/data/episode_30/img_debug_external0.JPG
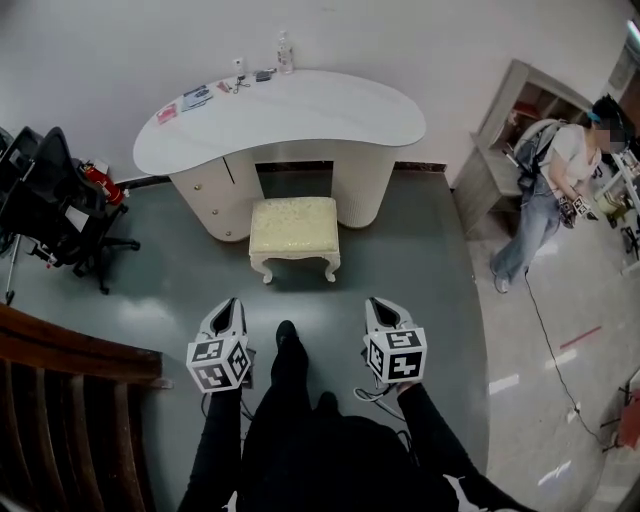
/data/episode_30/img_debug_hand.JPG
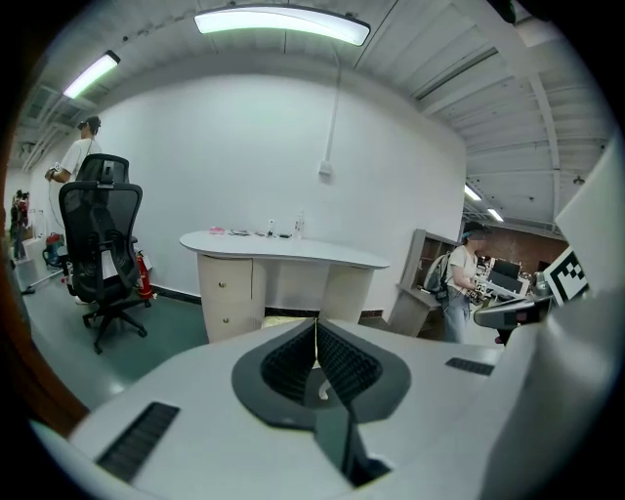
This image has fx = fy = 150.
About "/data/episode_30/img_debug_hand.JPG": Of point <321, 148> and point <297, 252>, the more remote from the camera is point <321, 148>.
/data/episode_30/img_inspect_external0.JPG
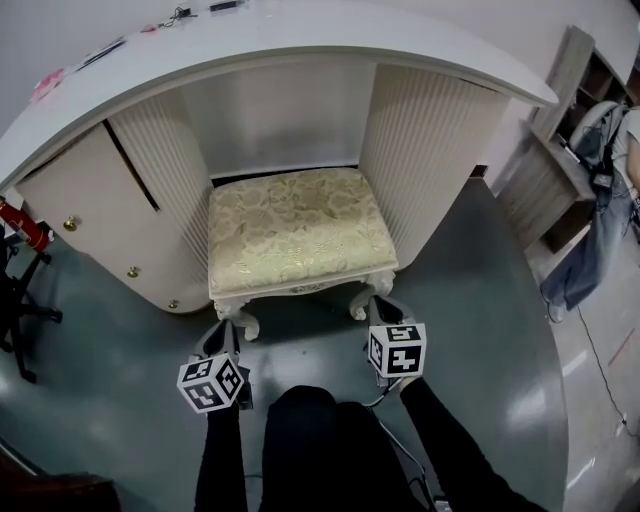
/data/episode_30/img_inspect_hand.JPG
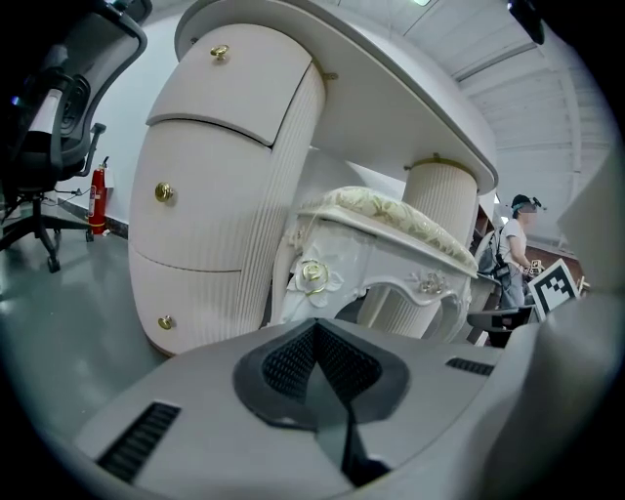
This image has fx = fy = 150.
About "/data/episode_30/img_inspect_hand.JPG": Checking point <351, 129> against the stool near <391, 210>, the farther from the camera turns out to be point <351, 129>.
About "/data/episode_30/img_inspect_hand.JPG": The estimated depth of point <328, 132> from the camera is forty-five centimetres.
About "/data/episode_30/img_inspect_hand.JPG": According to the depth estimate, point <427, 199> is forty-three centimetres from the camera.
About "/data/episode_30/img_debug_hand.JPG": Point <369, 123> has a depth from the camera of one hundred three centimetres.
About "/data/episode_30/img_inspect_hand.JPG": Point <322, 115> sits thirty-seven centimetres from the camera.
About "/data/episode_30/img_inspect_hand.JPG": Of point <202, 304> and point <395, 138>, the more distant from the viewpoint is point <395, 138>.
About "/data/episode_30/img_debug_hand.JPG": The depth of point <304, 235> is one hundred thirteen centimetres.
